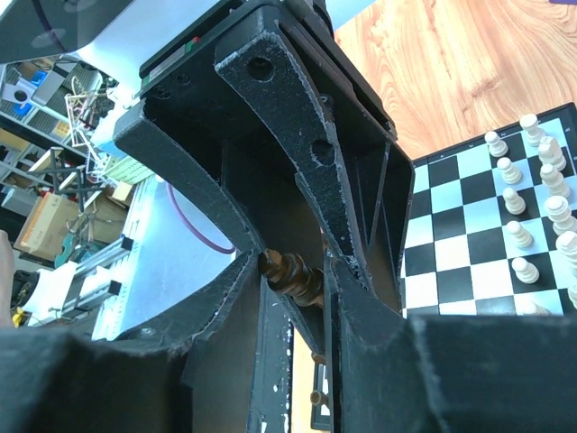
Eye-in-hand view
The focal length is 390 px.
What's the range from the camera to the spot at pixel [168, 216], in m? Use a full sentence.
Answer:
The camera is separated from the spot at pixel [168, 216] by 0.864 meters.
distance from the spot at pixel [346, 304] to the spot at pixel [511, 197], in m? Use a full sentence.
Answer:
As the crow flies, the spot at pixel [346, 304] to the spot at pixel [511, 197] is 0.288 meters.
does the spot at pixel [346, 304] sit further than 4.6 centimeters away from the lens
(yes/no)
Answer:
Yes
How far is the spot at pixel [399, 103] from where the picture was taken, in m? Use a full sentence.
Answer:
From where the picture was taken, the spot at pixel [399, 103] is about 0.517 meters away.
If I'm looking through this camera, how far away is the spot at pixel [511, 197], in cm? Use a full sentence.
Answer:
In camera coordinates, the spot at pixel [511, 197] has a depth of 31.6 centimeters.
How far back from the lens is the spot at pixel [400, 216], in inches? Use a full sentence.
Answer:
The camera is separated from the spot at pixel [400, 216] by 6.9 inches.
